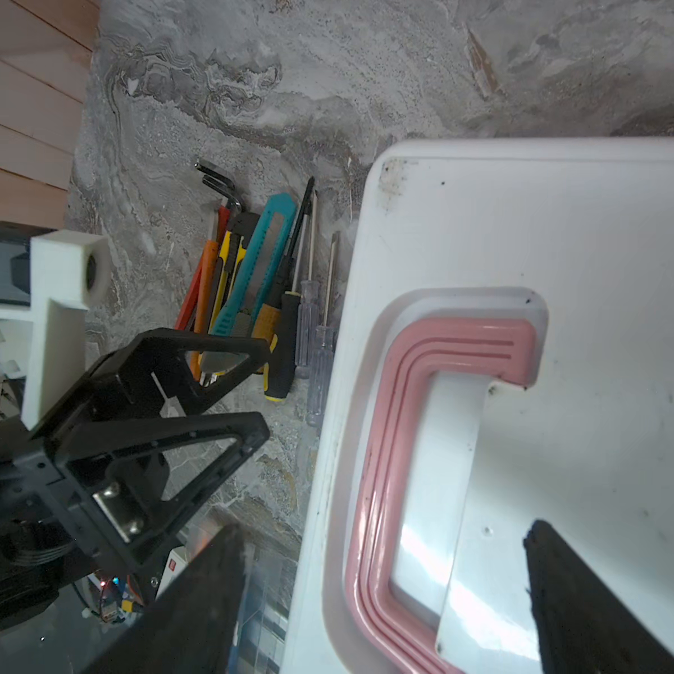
Of the teal knife at (256, 263) and the pink C-shaped handle at (391, 444), is the pink C-shaped handle at (391, 444) the one that isn't nearer the camera?
=> no
Suppose the pink C-shaped handle at (391, 444) is to be moved into the teal knife at (256, 263)'s column of the photo. Is the needed shift toward the right?
=> no
If the pink C-shaped handle at (391, 444) were picked up and set down right beside the teal knife at (256, 263), would it have moved mostly toward the camera or away from the camera?
=> away from the camera
In the camera image, which way should you move to go from the pink C-shaped handle at (391, 444) toward the teal knife at (256, 263), left or right?
=> left
